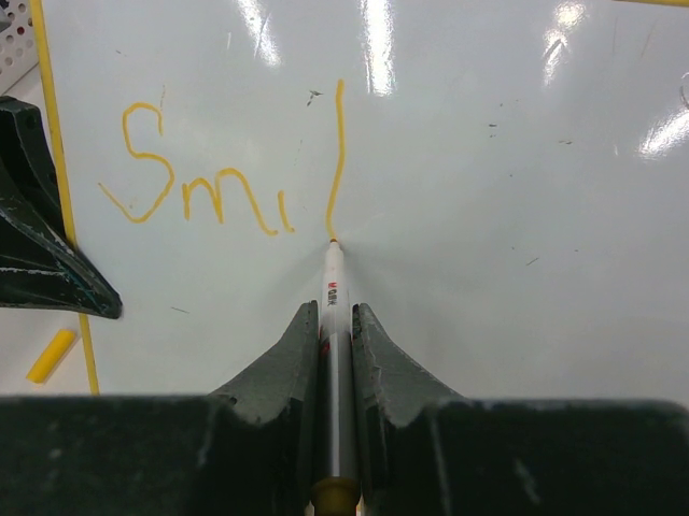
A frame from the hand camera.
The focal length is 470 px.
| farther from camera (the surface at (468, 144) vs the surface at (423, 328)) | the surface at (423, 328) |
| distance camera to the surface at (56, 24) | 0.213 metres |
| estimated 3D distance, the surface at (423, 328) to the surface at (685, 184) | 0.117 metres |
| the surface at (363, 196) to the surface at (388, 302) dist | 0.052 metres |
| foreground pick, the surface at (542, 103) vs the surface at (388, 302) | the surface at (542, 103) |
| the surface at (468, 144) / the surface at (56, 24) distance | 0.196 metres |
